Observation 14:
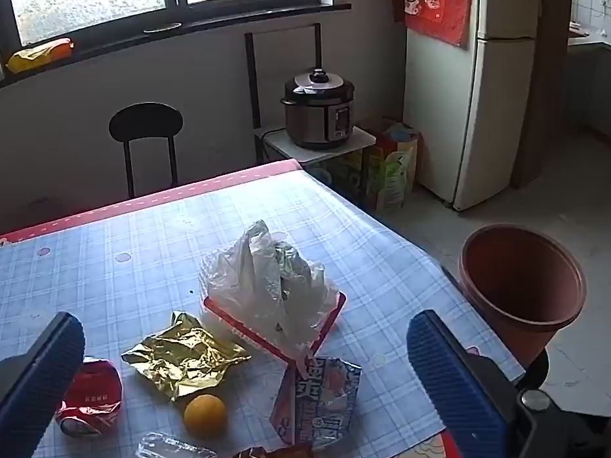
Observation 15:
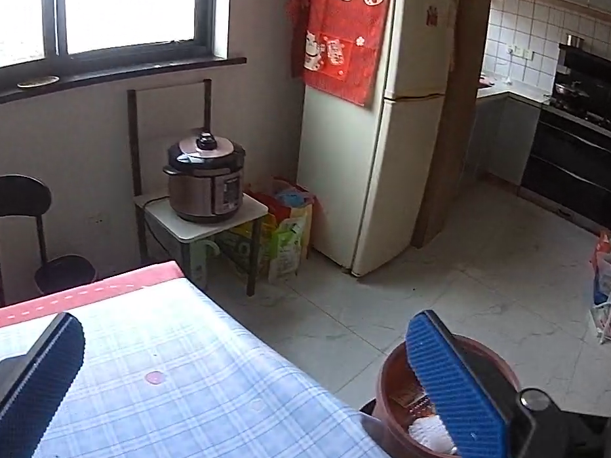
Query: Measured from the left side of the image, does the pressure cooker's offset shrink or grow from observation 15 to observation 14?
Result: grow
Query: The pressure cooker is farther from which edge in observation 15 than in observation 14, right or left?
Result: right
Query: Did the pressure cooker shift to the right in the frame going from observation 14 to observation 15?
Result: no
